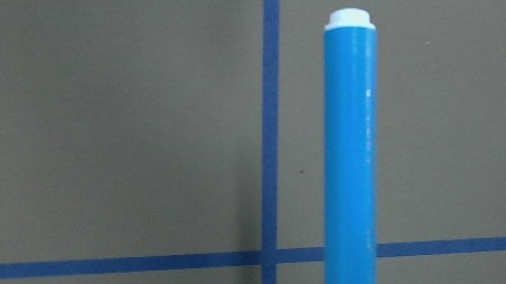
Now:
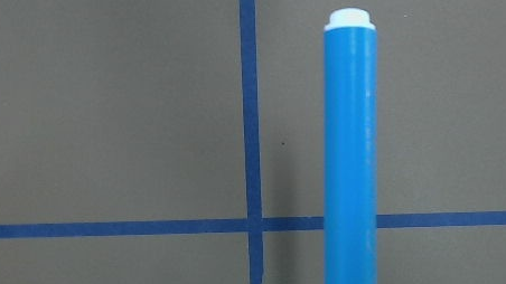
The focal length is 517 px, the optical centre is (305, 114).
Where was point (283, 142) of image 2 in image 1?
[301, 171]
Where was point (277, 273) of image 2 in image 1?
out of view
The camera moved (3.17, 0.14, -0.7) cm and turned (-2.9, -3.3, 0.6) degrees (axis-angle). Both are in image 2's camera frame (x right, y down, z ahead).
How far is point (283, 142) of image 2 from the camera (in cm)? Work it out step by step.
Match in image 1: (301, 171)
Lens distortion: small
With the camera's turn undone = (301, 171) rotated by (2.9, 3.3, -0.6) degrees = (331, 145)
Disparity in x = 331 - 283 = 48 px
Pixels from centre = 331 - 305 = 26 px
Depth = (focal length · move right - pixels from centre · move ahead) / disparity = (517 · 3.17 - 26 · (-0.7)) / 48 = (1638.89 - (-18.2)) / 48 = 1657.09 / 48 = 34.5 cm
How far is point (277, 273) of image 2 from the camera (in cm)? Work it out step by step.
Match in image 1: out of view, so can't triangulate
Depth ≈ 36.4 cm
